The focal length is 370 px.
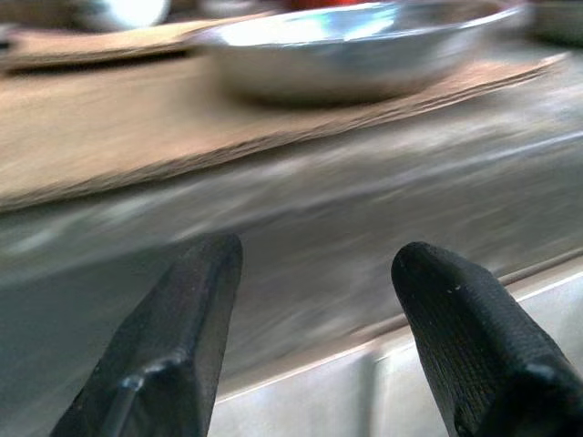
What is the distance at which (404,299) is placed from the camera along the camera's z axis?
99 mm

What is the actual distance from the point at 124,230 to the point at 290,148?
6.9cm

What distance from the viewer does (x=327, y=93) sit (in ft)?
0.512

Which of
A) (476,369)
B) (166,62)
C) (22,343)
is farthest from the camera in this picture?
(166,62)

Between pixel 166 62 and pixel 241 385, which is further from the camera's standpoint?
pixel 166 62

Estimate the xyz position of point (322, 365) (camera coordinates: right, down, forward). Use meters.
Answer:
(0.014, 0.071, 0.184)

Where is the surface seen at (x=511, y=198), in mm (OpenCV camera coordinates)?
(92, -10, 158)

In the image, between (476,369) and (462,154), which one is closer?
(476,369)

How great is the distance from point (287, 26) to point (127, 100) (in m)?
0.115

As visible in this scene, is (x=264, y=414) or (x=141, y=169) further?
(x=264, y=414)

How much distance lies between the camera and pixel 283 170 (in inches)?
5.45

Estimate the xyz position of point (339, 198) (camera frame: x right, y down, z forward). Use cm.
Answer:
(1.5, -0.8, 12.9)

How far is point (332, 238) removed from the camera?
0.448 ft

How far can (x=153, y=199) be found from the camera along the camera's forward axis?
129 mm

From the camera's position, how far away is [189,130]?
0.161 meters

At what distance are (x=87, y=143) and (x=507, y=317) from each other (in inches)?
6.50

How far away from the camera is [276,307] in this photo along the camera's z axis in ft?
0.486

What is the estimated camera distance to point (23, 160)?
147mm

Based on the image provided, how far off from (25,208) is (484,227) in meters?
0.180

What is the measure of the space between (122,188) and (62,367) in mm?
65

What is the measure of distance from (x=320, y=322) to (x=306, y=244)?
0.156 ft

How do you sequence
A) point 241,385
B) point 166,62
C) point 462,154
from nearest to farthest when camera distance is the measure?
point 462,154, point 241,385, point 166,62

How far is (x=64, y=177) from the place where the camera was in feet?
0.430
